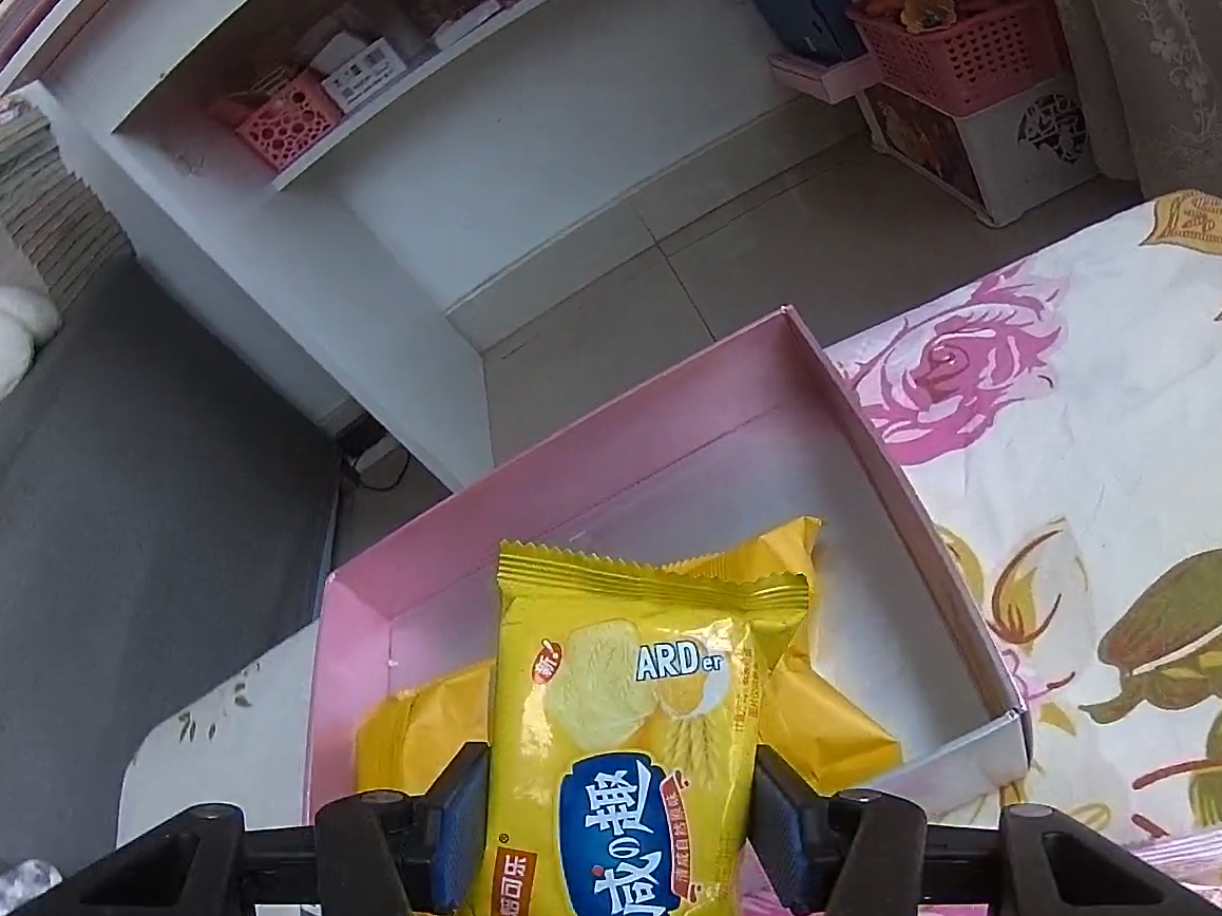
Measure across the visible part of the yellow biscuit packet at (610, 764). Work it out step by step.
Actual size ≈ 4.6 cm
Opposite edges: (491, 749), (751, 783)
Size in pixels = √((751 - 491)² + (783 - 749)²) = 262 px
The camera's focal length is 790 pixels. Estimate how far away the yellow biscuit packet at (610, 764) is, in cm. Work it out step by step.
Depth = focal length · actual size / size in pixels = 790 · 4.6 / 262 = 13.9 cm
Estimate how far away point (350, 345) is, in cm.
79.1
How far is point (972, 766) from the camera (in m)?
0.187
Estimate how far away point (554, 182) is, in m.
1.044
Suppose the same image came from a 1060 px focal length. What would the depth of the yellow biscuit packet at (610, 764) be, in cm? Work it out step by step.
Depth = focal length · actual size / size in pixels = 1060 · 4.6 / 262 = 18.6 cm
